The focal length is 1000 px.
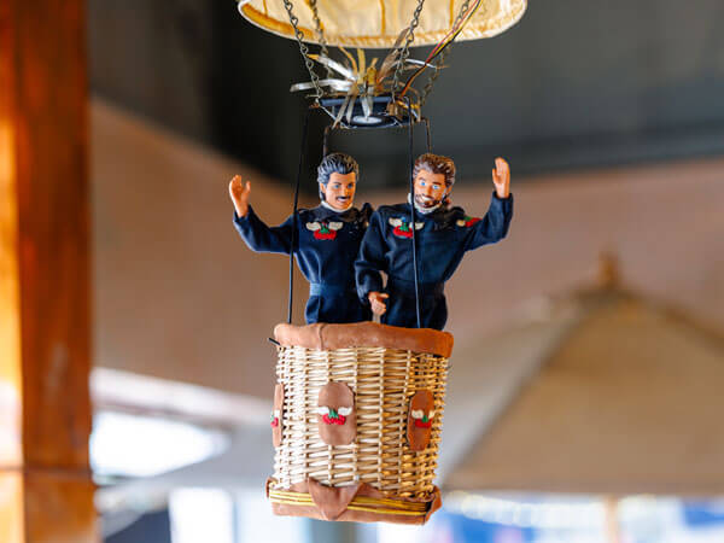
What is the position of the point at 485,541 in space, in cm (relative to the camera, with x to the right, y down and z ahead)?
(63, 138, 511)

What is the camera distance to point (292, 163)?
481 centimetres

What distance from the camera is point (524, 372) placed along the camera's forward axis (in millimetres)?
2428

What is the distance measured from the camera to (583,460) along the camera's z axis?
221 cm

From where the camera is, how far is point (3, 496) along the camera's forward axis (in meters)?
2.27

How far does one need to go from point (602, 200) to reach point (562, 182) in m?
0.20

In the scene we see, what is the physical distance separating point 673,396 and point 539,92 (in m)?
2.42

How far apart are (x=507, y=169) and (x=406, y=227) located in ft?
0.32

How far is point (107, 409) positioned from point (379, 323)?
3.14 m

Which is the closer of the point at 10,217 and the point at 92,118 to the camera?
the point at 10,217

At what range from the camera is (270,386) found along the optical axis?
4.51 metres

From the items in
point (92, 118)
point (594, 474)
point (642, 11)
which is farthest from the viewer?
point (642, 11)

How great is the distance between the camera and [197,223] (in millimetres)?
4031

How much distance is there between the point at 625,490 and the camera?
2.17 metres

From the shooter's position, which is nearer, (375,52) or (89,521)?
(89,521)

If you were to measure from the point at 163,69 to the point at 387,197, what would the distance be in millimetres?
1351

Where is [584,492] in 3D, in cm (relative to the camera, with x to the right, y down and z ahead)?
(49, 49, 220)

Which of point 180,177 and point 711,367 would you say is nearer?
point 711,367

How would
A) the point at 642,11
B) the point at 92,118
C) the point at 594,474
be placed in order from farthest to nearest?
the point at 642,11, the point at 92,118, the point at 594,474

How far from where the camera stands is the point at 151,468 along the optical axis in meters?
4.08

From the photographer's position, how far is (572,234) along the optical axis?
4645 millimetres

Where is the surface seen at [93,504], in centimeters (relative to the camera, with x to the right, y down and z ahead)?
(-69, 60, 255)

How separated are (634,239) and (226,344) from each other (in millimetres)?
1909
